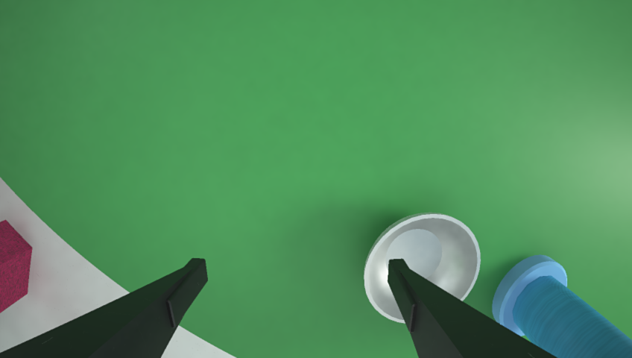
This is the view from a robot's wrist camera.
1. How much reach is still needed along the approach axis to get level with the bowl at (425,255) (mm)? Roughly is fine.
130 millimeters
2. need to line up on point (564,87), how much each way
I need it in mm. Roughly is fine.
right by 247 millimeters, up by 109 millimeters
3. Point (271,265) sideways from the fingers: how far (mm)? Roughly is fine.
left by 31 millimeters
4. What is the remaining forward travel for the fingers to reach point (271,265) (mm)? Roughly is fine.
134 millimeters
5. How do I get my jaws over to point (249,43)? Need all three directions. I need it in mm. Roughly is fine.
left by 45 millimeters, up by 128 millimeters, forward by 128 millimeters
